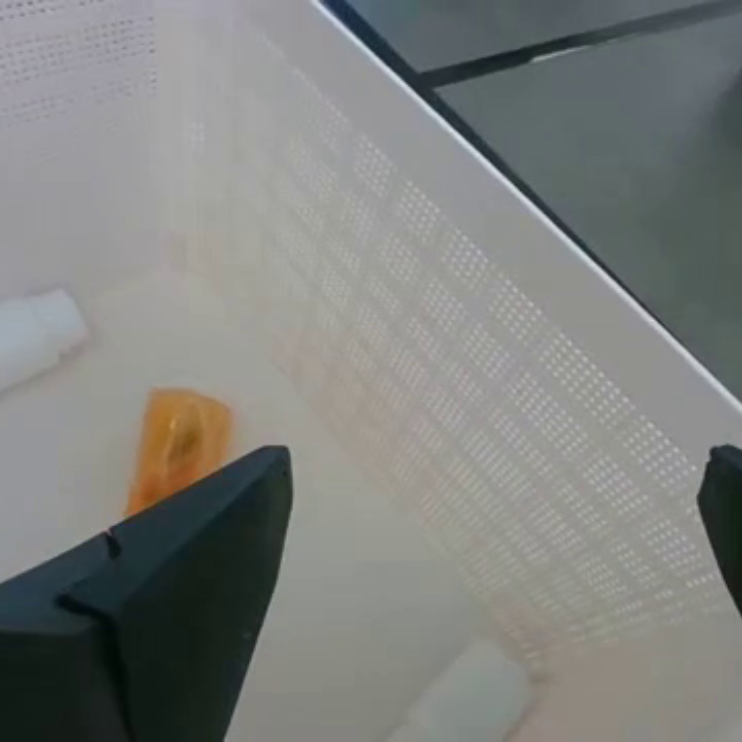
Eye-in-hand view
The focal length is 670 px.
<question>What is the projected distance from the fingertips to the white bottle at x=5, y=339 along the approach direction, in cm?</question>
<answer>21.9 centimeters more.</answer>
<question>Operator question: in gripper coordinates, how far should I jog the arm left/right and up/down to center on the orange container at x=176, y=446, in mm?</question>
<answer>It's 145 millimeters to the left and 95 millimeters down in the gripper's frame.</answer>
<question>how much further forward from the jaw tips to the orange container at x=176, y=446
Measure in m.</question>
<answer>Close to 0.197 meters.</answer>
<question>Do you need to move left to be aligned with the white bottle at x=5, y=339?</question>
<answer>Yes.</answer>
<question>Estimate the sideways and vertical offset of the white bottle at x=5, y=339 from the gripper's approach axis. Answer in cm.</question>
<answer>In the gripper's own frame, pointing the fingers straight at the white bottle at x=5, y=339 calls for a shift of 23.2 centimeters to the left and 4.7 centimeters down.</answer>
